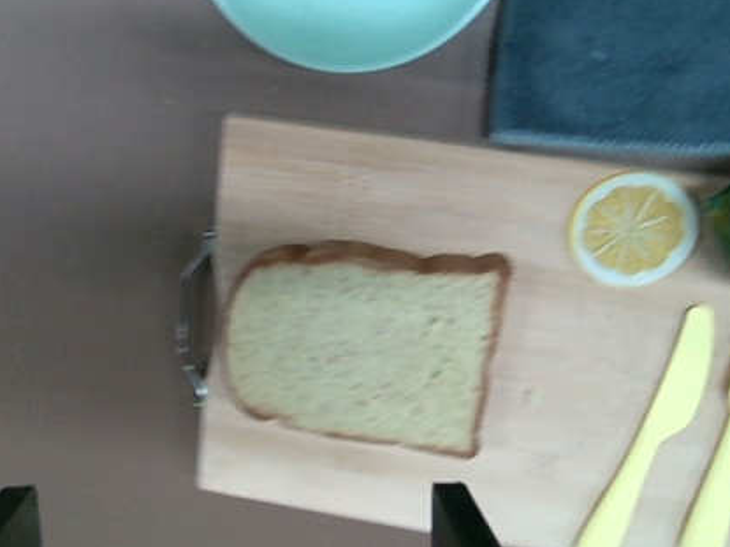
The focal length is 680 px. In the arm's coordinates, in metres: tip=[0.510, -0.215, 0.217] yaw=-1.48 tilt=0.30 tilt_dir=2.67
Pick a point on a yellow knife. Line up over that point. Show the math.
Yellow knife: pixel (644, 437)
Where the gripper would land: (321, 219)
Error right in the image ~ 0.179 m
Error up in the image ~ -0.117 m
Image right, in the arm's axes = (cos(yaw), sin(yaw)) = (cos(-1.48), sin(-1.48)) = (0.091, -0.996)
Image up, in the arm's axes = (-sin(yaw), cos(yaw)) = (0.996, 0.091)
Move = error right * image right + error up * image up = 0.179 * (0.091, -0.996) + (-0.117) * (0.996, 0.091) = (-0.100, -0.189) m
Target = tip + move = (0.510, -0.215) + (-0.100, -0.189) = (0.410, -0.404) m
Length of the move = sqrt((-0.100)**2 + (-0.189)**2) = 0.214 m
Lined up before moving (within 0.02 m)? 0.214 >= 0.02, so no
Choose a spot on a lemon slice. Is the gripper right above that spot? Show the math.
Lemon slice: pixel (630, 229)
Where the gripper would land: (321, 219)
Error right in the image ~ 0.151 m
Error up in the image ~ 0.003 m
Image right, in the arm's axes = (cos(yaw), sin(yaw)) = (cos(-1.48), sin(-1.48)) = (0.091, -0.996)
Image up, in the arm's axes = (-sin(yaw), cos(yaw)) = (0.996, 0.091)
Move = error right * image right + error up * image up = 0.151 * (0.091, -0.996) + 0.003 * (0.996, 0.091) = (0.017, -0.150) m
Target = tip + move = (0.510, -0.215) + (0.017, -0.150) = (0.527, -0.365) m
Length of the move = sqrt(0.017**2 + (-0.150)**2) = 0.151 m
Lined up (within 0.02 m)? 0.151 >= 0.02, so no
